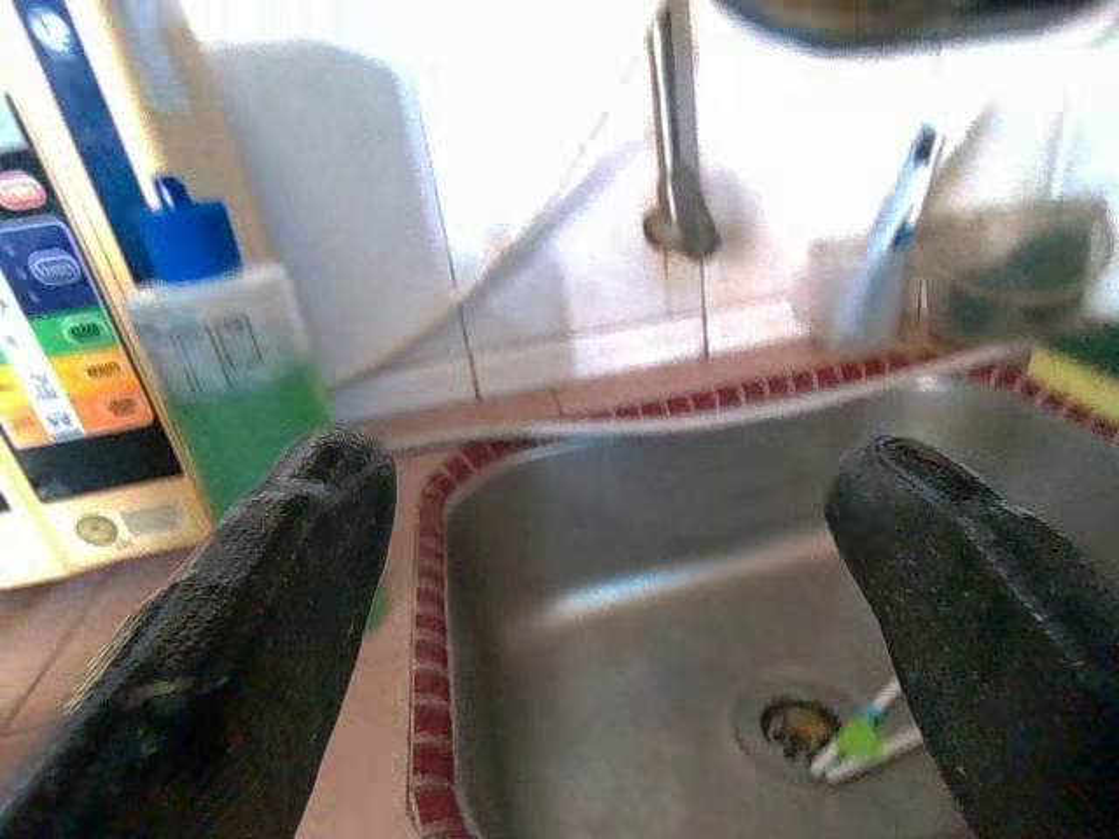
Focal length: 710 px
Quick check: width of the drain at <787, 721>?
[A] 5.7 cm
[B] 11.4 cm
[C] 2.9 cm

[A] 5.7 cm

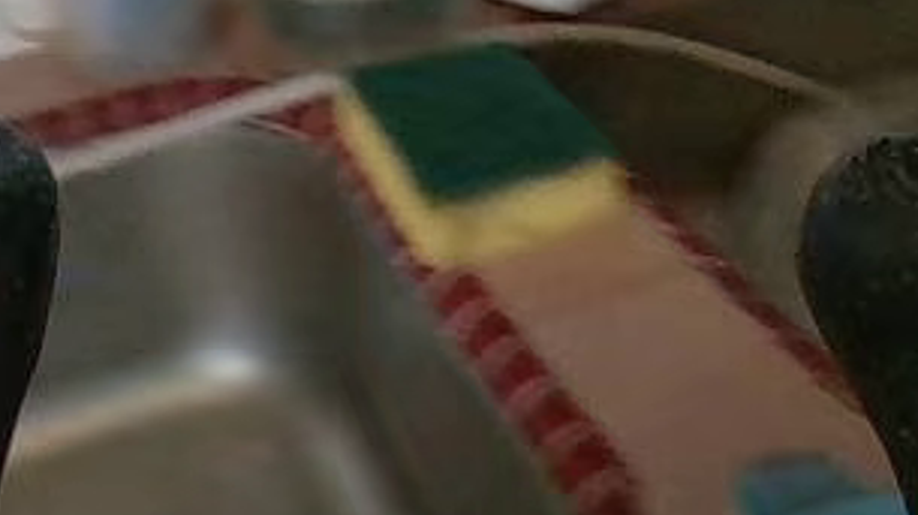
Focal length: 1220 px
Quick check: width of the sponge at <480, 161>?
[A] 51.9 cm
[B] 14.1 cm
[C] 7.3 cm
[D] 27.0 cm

[C] 7.3 cm

